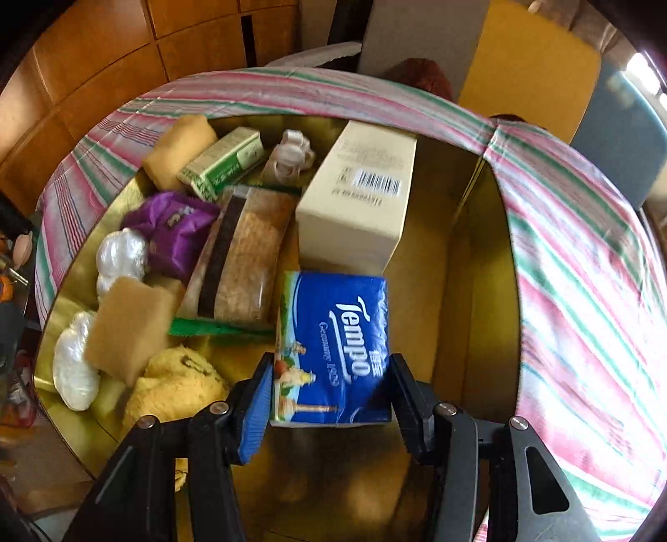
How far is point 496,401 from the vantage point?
9.4 cm

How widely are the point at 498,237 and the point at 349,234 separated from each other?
0.095 metres

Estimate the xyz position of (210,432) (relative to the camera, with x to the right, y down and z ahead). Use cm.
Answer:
(-3.8, 4.5, 6.6)

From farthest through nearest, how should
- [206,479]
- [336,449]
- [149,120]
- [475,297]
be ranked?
[149,120], [475,297], [336,449], [206,479]

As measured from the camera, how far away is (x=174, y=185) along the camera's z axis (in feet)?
0.569

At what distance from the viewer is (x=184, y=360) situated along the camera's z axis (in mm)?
105

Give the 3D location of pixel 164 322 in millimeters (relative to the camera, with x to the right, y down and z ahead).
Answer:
(-93, 17, 121)

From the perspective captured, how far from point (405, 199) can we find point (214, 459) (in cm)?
13.6

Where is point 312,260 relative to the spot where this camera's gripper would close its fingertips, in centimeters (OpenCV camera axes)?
(-1.2, -5.4, 1.8)

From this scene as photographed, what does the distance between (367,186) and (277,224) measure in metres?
0.060

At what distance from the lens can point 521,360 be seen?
0.088 meters

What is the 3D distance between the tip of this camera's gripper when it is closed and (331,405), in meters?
0.029

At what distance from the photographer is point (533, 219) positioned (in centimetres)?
20.0

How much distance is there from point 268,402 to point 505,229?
0.158 metres

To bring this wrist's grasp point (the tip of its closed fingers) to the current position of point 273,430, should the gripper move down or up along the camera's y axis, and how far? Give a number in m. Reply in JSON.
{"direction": "down", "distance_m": 0.043}

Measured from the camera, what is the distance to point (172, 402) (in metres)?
0.083

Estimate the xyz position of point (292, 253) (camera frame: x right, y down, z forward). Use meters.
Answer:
(-0.024, -0.023, 0.154)

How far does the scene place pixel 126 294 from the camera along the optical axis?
12.0 cm

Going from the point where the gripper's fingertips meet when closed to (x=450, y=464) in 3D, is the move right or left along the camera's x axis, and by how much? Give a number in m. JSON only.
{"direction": "right", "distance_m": 0.032}

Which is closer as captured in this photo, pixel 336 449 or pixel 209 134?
pixel 336 449

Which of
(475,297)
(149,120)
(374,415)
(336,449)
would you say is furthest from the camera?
(149,120)

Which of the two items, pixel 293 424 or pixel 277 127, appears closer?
pixel 293 424

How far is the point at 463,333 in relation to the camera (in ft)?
0.479

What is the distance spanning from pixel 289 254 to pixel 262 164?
113mm

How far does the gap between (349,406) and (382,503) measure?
77 millimetres

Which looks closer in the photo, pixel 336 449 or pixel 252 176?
pixel 336 449

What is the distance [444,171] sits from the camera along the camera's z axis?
0.586 feet
